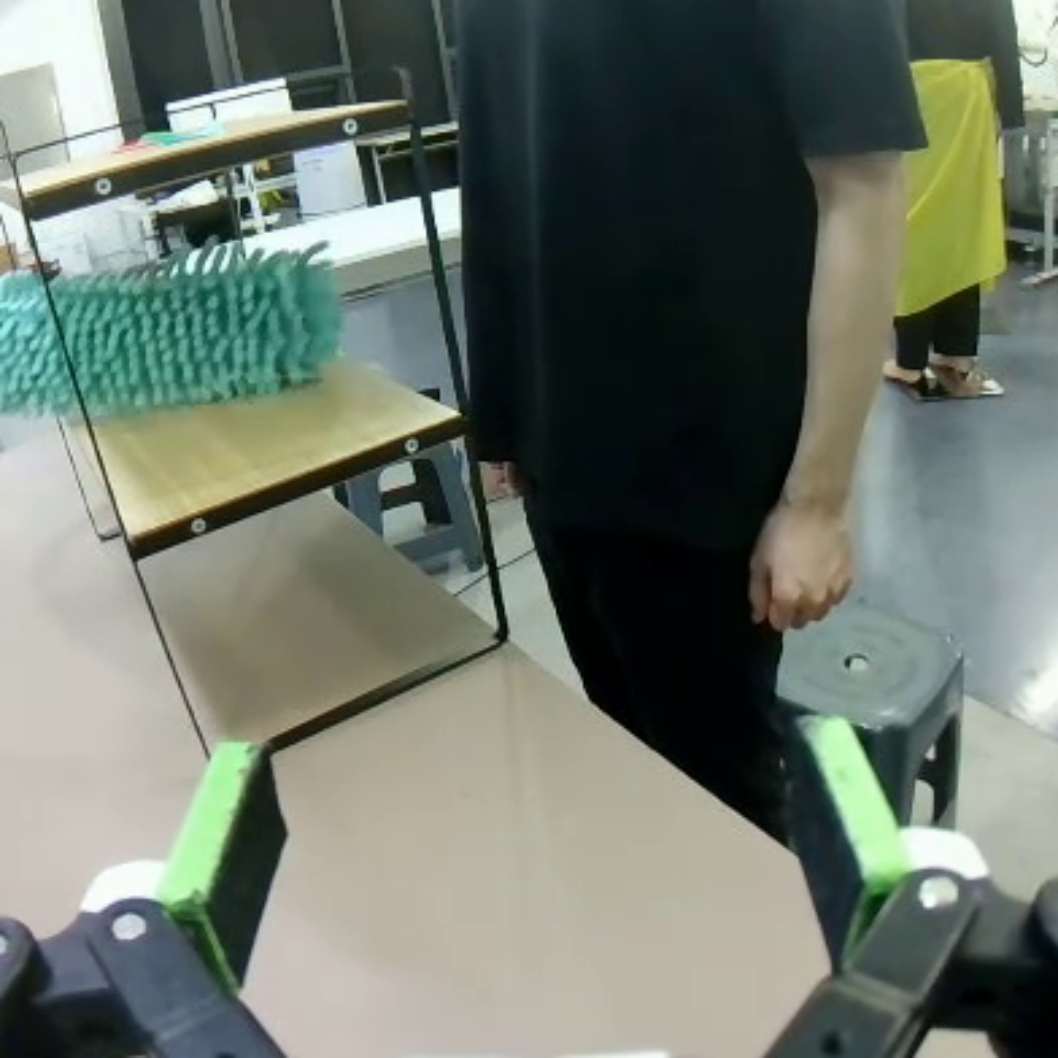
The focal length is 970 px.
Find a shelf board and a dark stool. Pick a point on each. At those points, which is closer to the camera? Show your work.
Shelf board: pixel (192, 473), depth ≈ 54.6 cm
Dark stool: pixel (870, 670), depth ≈ 116.3 cm
Depths: 54.6 < 116.3
Closer: shelf board
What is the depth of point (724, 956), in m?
0.379
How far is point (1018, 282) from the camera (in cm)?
370.3
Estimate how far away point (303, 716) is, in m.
0.584
